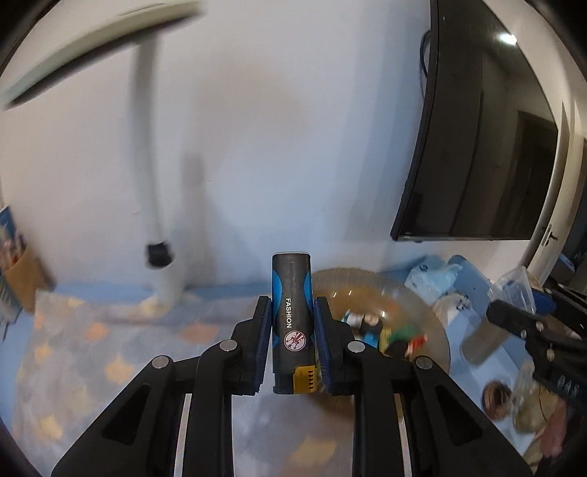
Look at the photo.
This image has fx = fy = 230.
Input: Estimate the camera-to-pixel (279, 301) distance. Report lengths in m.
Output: The camera sees pixel (279, 301) at a depth of 0.119 metres.
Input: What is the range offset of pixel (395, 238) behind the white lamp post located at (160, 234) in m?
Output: The distance from the camera to pixel (395, 238) exceeds that to the white lamp post located at (160, 234) by 0.070 metres.
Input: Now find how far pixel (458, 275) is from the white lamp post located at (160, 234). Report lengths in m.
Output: A straight line from the white lamp post located at (160, 234) to pixel (458, 275) would be 0.649 metres long.
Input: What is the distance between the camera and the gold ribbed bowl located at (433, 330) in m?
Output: The depth of the gold ribbed bowl located at (433, 330) is 0.300 metres.
